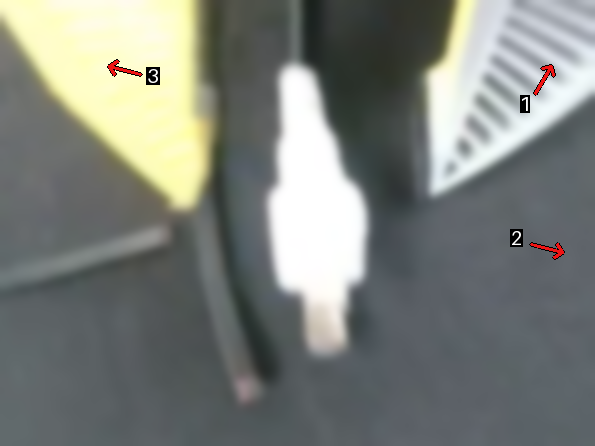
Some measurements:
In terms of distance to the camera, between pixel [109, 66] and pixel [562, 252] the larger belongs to pixel [562, 252].
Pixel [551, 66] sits 3.8 inches from the camera.
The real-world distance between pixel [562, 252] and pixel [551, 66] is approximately 1.5 inches.
